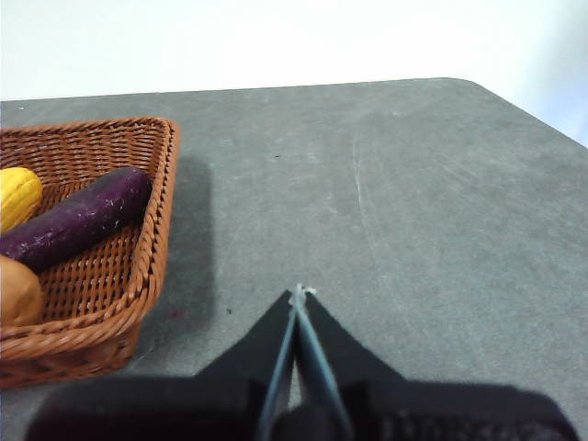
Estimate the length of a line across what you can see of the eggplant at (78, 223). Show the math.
Physical span: about 3.9 cm
Edges: (66, 200), (91, 245)
Apparent span = sqrt((91 - 66)^2 + (245 - 200)^2) = 51 px
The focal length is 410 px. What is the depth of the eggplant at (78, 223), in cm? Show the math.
Distance from the camera = focal length * physical span / apparent span = 410 * 3.9 / 51 = 31.4 cm
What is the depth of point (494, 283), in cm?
31.1
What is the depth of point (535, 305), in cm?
29.2
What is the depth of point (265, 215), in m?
0.39
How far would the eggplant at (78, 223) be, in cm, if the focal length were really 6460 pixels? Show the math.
Distance from the camera = focal length * physical span / apparent span = 6460 * 3.9 / 51 = 494.0 cm
